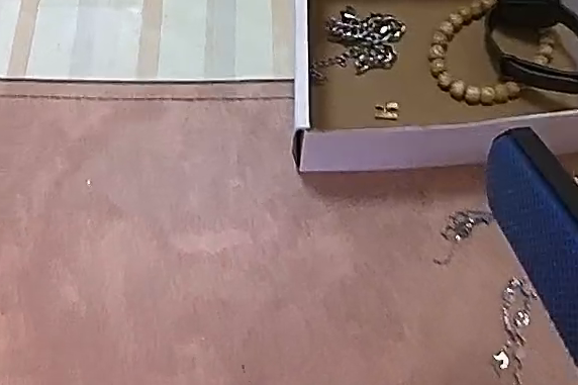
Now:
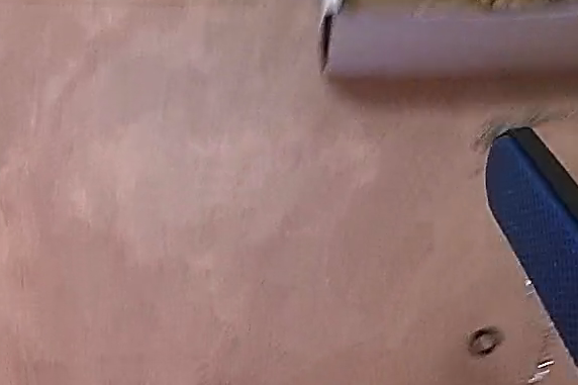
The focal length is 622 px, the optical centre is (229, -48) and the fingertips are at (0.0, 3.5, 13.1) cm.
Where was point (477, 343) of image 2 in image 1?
out of view
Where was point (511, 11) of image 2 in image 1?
[478, 111]
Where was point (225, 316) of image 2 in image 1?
out of view
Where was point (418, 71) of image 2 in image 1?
[389, 169]
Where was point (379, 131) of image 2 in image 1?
[352, 226]
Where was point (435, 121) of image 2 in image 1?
[405, 214]
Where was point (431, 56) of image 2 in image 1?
[400, 158]
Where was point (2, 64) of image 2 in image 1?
out of view
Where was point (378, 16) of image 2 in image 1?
[346, 131]
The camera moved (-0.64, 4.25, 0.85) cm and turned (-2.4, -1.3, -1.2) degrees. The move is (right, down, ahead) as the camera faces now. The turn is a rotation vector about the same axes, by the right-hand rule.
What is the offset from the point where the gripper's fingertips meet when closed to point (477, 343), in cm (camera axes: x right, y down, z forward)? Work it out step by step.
In image 1: out of view, so can't triangulate
Estimated depth ≈ 22.7 cm
Right of the camera ≈ 11.4 cm
Down from the camera ≈ 17.9 cm
From the fingertips = (right, down, depth) − fingertips = (11.4, 17.9, 22.7) − (0.0, 3.5, 13.1) = (11.4, 14.4, 9.6) cm
Would closing now pinch that exact spot? no
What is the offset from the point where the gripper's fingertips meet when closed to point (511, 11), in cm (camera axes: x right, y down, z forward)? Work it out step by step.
In image 1: (478, 111)
Lens distortion: too large to triangulate
Estimated depth ≈ 24.5 cm
Right of the camera ≈ 12.0 cm
Down from the camera ≈ 2.5 cm
From the fingertips = (right, down, depth) − fingertips = (12.0, 2.5, 24.5) − (0.0, 3.5, 13.1) = (12.0, -1.0, 11.4) cm
Would closing now pinch that exact spot? no
